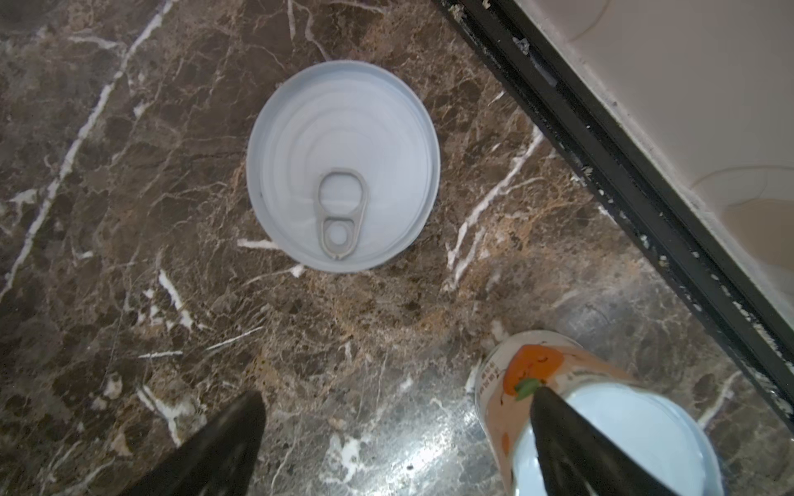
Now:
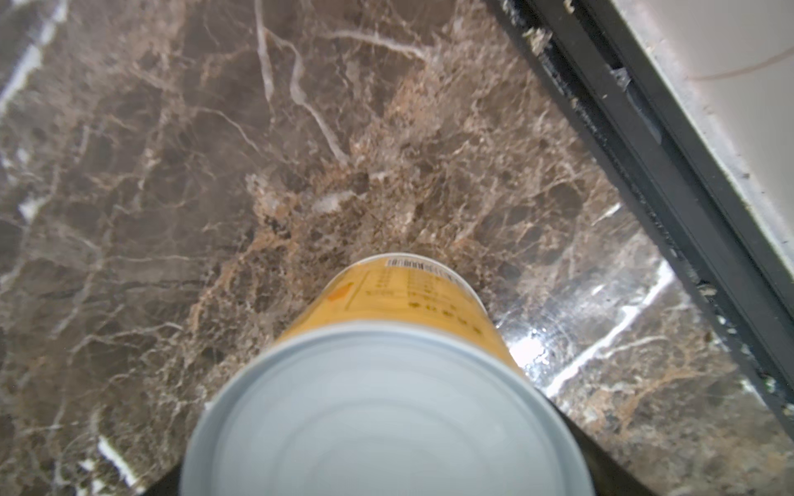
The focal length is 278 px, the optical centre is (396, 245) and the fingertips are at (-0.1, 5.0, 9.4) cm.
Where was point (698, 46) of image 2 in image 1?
[564, 18]
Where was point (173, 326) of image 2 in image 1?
[221, 184]
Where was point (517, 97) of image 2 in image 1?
[437, 32]
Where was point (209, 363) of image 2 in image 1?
[243, 209]
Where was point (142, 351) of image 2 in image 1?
[198, 203]
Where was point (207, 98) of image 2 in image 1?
[256, 39]
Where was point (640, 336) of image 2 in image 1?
[526, 177]
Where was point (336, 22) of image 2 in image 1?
out of view
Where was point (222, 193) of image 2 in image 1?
[260, 95]
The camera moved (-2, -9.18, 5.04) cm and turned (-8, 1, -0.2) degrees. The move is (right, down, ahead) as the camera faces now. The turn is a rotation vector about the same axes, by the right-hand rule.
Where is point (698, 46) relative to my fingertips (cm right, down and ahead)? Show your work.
Match in image 1: (564, 18)
Lens distortion: small
Corrected for the turn = (564, 18) rotated by (8, -1, 0.2) degrees = (581, -52)
Parallax in x = 581 - 698 = -117 px
Pixels from centre = 581 - 396 = 185 px
Depth = (focal length * move right - pixels from centre * move ahead) / parallax = (278 * (-2) - 185 * 5.04) / (-117) = (-556 - 932.4) / (-117) = -1488.4 / (-117) = 12.7 cm
Right of the camera ≈ 13.8 cm
Down from the camera ≈ -8.6 cm
Offset = (right, down, depth) - fingertips = (13.8, -8.6, 12.7) - (-0.1, 5.0, 9.4) = (13.9, -13.6, 3.3) cm
Between the fingers? no
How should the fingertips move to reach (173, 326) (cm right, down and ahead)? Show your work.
Match in image 1: (221, 184)
Lens distortion: small
Corrected for the turn = (221, 184) rotated by (8, -1, 0.2) degrees = (207, 140)
Parallax in y = 140 - 326 = -186 px
Pixels from centre = 140 - 245 = -105 px
Depth = (focal length * move down - pixels from centre * move ahead) / parallax = (278 * (-9.18) - (-105) * 5.04) / (-186) = (-2552.04 - (-529.2)) / (-186) = -2022.84 / (-186) = 10.9 cm
Right of the camera ≈ -8.8 cm
Down from the camera ≈ 3.0 cm
Offset = (right, down, depth) - fingertips = (-8.8, 3.0, 10.9) - (-0.1, 5.0, 9.4) = (-8.7, -2.0, 1.5) cm
Between the fingers? no
